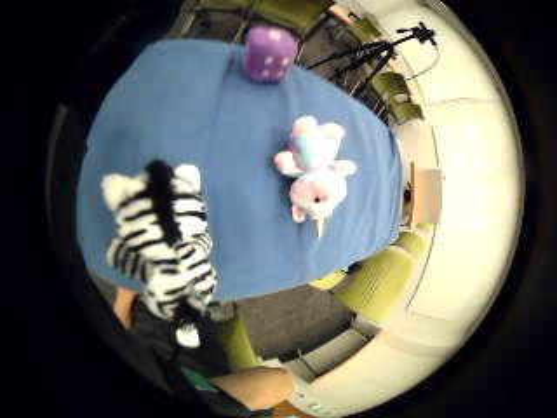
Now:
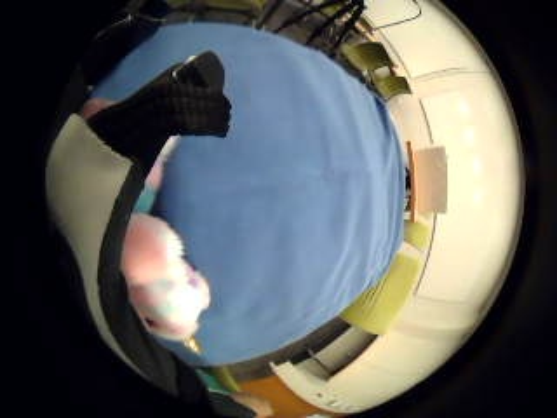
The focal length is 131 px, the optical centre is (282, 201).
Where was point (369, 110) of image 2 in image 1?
[382, 143]
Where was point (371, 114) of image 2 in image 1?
[383, 146]
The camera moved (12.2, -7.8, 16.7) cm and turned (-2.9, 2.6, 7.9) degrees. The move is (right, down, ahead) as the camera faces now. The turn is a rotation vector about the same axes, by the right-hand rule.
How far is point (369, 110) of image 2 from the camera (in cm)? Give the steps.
Match in image 1: (382, 143)
Lens distortion: too large to triangulate
Estimated depth ≈ 20.1 cm
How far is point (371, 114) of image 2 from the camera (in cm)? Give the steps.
Match in image 1: (383, 146)
Lens distortion: too large to triangulate
Estimated depth ≈ 20.4 cm
